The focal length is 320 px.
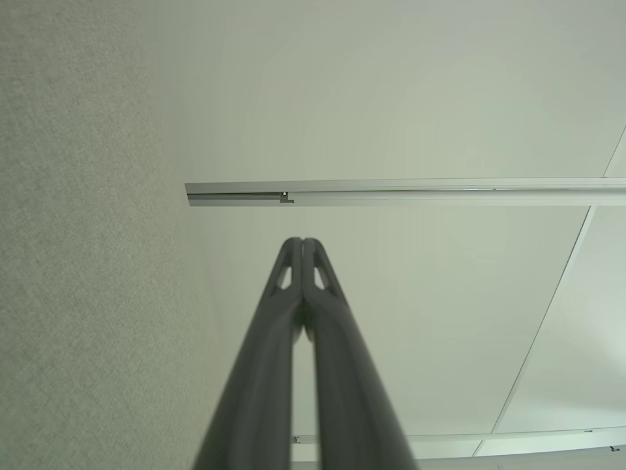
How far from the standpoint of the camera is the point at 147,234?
12.39 inches

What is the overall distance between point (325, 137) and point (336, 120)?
43mm

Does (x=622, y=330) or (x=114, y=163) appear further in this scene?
(x=622, y=330)

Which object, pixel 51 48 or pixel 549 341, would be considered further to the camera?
pixel 549 341

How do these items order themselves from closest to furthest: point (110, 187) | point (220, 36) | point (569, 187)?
point (110, 187), point (220, 36), point (569, 187)

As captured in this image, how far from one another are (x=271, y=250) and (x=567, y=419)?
131.9cm

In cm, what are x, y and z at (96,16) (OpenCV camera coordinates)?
(-17.3, -17.5, 23.9)

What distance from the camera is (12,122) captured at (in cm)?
16.5

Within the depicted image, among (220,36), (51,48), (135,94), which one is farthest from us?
(220,36)

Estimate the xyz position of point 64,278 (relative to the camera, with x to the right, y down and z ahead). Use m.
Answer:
(-0.160, 0.028, 0.200)

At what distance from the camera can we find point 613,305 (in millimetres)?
937

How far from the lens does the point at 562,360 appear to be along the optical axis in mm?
1046

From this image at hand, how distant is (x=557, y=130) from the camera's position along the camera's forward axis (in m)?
0.691

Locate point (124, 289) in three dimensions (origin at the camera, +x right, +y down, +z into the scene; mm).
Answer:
(-161, 47, 270)

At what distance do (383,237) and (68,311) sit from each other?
0.697 metres

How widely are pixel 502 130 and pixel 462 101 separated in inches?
4.68

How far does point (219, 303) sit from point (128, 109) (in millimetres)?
692

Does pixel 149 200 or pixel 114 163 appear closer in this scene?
pixel 114 163

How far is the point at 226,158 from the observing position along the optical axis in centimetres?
70.6

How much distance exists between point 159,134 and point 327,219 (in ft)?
1.605

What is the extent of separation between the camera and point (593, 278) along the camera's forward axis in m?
0.894

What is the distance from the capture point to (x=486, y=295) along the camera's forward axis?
0.905 m

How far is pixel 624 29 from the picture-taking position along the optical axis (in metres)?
0.594
